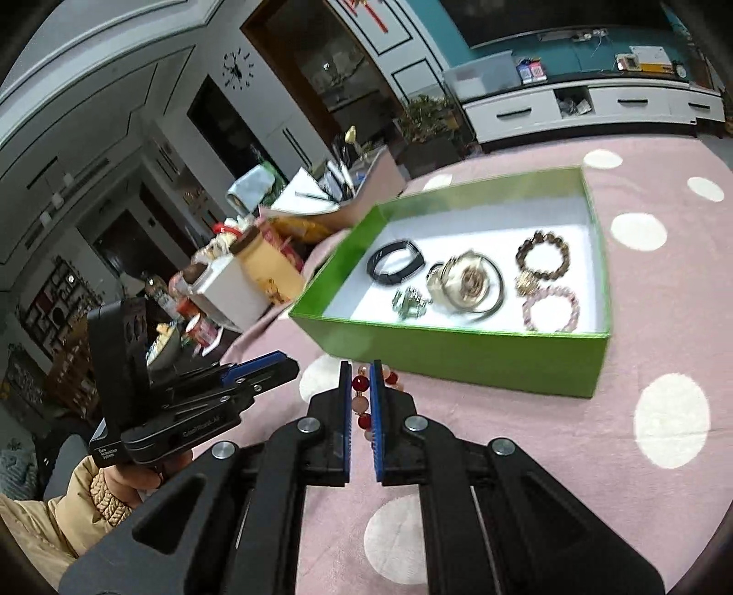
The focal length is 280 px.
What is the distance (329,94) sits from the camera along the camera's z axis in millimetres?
3282

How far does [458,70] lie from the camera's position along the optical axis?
1209 millimetres

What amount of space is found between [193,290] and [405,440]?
1.669 feet

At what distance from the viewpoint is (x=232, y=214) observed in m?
3.375

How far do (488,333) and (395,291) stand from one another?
7.84 inches

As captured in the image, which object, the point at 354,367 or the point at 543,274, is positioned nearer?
the point at 543,274

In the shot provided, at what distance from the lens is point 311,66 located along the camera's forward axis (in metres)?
3.044

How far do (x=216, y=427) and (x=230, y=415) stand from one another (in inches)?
0.51

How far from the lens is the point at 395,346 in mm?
214

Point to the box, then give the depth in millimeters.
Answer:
[458,353], 174 millimeters

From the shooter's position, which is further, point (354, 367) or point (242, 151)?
point (242, 151)

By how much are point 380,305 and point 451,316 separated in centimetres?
9.6

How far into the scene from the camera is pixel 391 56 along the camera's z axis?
4.900 feet

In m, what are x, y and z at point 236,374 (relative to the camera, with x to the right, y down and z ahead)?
(-0.104, 0.063, 0.210)

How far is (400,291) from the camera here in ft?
1.035

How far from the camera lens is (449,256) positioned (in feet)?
1.084

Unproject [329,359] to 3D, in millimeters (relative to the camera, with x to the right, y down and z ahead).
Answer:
(-38, 71, 317)
